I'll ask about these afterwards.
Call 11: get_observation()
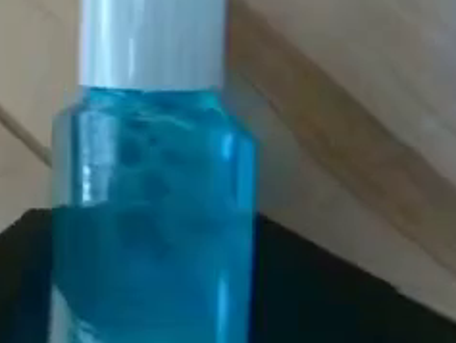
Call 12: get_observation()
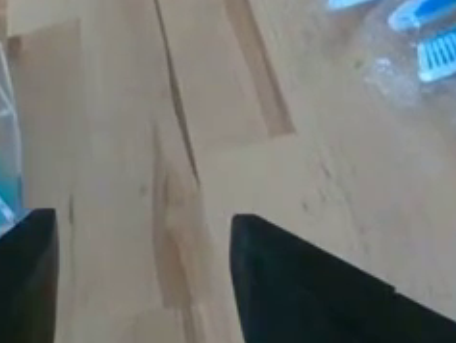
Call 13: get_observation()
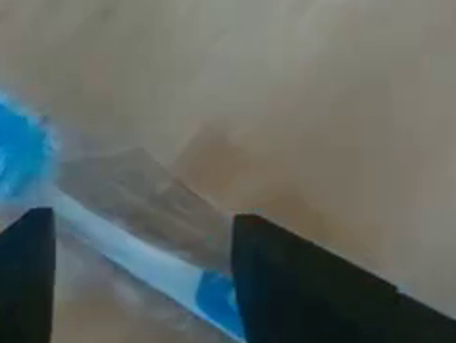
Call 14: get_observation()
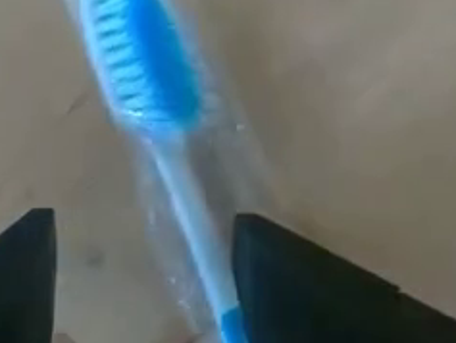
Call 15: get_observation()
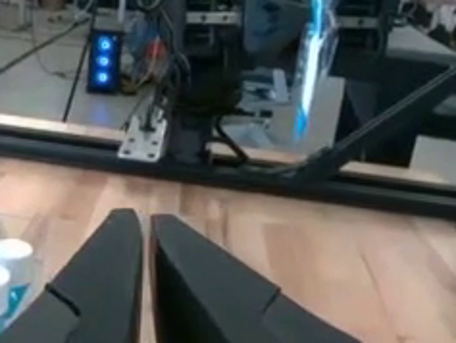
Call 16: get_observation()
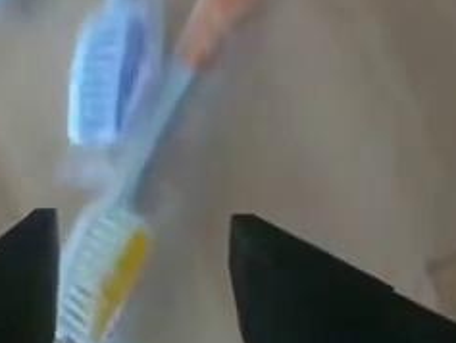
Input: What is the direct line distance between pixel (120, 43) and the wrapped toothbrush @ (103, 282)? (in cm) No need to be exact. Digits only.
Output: 6
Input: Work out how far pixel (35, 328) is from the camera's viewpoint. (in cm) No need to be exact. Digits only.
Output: 8
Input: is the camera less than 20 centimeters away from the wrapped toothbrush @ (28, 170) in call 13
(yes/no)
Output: Yes
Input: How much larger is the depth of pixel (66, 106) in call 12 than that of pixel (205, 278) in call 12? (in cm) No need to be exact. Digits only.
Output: 6
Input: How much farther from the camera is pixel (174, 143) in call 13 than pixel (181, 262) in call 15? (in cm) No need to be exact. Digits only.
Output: 4
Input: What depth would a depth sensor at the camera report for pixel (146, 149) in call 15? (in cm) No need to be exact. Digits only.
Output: 75
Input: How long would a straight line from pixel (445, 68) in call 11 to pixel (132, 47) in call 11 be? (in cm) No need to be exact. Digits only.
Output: 4
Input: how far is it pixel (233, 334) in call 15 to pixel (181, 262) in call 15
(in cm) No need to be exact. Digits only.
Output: 2
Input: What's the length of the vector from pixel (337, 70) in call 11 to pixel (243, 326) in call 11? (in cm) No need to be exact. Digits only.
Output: 4
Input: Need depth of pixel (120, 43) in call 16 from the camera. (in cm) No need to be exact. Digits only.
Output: 15
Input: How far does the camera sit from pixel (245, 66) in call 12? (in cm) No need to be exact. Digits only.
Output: 29
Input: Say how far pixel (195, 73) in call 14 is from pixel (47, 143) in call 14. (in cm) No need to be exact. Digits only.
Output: 3
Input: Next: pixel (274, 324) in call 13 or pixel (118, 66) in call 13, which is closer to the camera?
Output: pixel (274, 324) in call 13
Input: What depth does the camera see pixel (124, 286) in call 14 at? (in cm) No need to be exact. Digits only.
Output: 13
